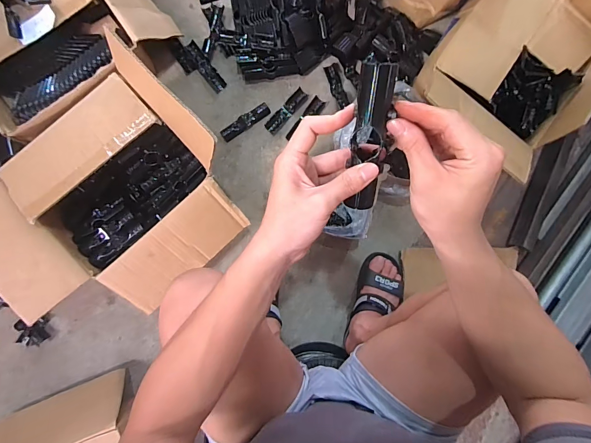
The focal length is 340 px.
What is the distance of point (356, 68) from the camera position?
2.709ft

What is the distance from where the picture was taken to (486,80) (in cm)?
72.4

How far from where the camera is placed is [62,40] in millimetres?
731

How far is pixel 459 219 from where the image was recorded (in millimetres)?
296

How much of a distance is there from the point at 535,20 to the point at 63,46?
3.379 ft

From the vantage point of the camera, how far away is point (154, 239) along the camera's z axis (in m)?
0.665

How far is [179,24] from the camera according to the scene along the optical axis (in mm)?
805

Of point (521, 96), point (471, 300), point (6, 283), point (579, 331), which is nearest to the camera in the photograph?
point (471, 300)

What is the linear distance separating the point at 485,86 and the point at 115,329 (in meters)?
0.985

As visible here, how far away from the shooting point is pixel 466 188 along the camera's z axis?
282 mm

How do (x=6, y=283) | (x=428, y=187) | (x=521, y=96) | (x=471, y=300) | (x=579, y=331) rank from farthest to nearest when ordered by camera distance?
(x=579, y=331) → (x=521, y=96) → (x=6, y=283) → (x=471, y=300) → (x=428, y=187)

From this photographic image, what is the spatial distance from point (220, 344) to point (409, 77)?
78.1cm

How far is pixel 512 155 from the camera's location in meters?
0.671

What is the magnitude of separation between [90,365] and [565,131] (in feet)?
3.641

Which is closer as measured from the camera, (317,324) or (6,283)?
(6,283)

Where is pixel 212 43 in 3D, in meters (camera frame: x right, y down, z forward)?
(-0.200, -0.430, 0.812)

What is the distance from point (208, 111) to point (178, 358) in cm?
63.4

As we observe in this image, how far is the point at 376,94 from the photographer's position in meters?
0.287

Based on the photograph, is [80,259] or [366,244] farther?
[366,244]

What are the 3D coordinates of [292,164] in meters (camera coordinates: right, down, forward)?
(-0.003, -0.053, 0.313)

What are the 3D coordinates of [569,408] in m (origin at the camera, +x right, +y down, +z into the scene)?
(0.261, 0.179, 0.328)

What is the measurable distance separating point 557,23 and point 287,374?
92.7 cm

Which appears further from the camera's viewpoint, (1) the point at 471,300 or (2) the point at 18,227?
(2) the point at 18,227
